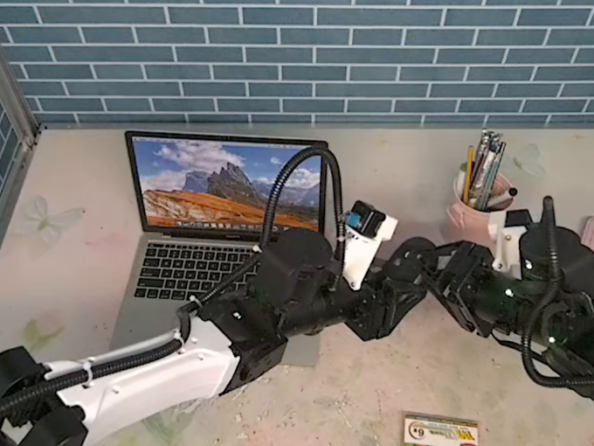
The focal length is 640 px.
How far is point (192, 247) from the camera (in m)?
1.050
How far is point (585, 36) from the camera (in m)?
1.119
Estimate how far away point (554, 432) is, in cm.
87.2
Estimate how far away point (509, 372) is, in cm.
93.5
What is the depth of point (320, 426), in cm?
88.0
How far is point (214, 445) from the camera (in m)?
0.859
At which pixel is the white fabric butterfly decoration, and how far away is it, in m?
(37, 207), 1.116 m
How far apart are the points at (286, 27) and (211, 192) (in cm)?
31.6
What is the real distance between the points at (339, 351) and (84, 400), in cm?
52.9
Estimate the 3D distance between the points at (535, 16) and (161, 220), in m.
0.714
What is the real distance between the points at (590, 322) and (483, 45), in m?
0.646
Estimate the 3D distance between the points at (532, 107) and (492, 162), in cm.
32.1
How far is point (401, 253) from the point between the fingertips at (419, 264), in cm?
2.6
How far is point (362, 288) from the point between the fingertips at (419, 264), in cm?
11.4
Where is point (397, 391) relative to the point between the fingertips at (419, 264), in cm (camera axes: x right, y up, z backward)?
-1.2, -19.3, -11.4
